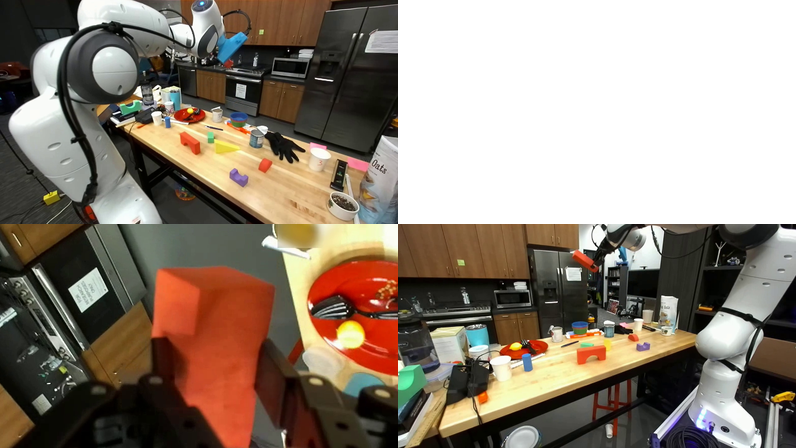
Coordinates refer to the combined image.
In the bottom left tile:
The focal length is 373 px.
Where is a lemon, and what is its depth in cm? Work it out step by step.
Pixel: (350, 334)
Endpoints: (350, 320), (350, 348)
Size in pixels = 348 − 320 = 28 px
Actual size ≈ 5.6 cm
Distance = focal length × actual size / size in pixels = 373 × 5.6 / 28 = 74.6 cm
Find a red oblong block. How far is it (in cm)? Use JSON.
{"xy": [223, 300], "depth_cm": 14.8}
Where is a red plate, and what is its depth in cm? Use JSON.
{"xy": [395, 344], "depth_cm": 68.3}
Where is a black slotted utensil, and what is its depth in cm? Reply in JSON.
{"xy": [331, 308], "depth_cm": 69.9}
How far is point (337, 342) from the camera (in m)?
0.760
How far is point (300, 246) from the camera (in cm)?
58.0
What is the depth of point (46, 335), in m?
2.891
